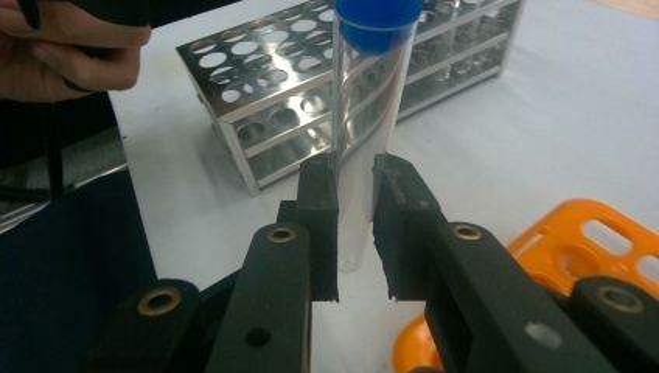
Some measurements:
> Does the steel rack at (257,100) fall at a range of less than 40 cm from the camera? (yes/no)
Yes
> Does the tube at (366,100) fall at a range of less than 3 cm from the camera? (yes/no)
No
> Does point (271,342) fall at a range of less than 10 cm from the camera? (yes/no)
Yes
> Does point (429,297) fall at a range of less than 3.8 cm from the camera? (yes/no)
No
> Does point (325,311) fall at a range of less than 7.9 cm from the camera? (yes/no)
No
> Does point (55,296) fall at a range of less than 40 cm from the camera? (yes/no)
Yes
